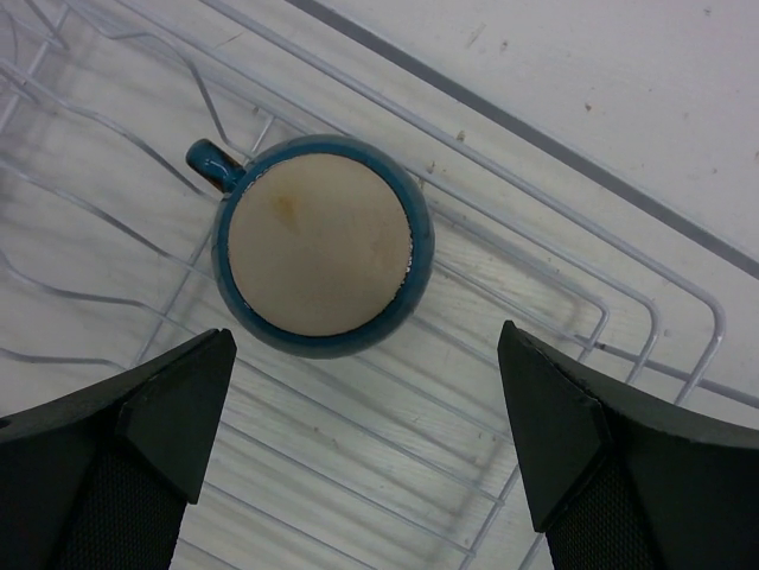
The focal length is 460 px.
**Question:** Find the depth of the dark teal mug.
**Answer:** 15 cm.

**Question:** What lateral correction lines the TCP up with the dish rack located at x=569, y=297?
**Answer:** 11 cm right.

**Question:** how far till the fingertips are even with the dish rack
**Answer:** 8 cm.

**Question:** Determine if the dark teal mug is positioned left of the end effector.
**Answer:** Yep.

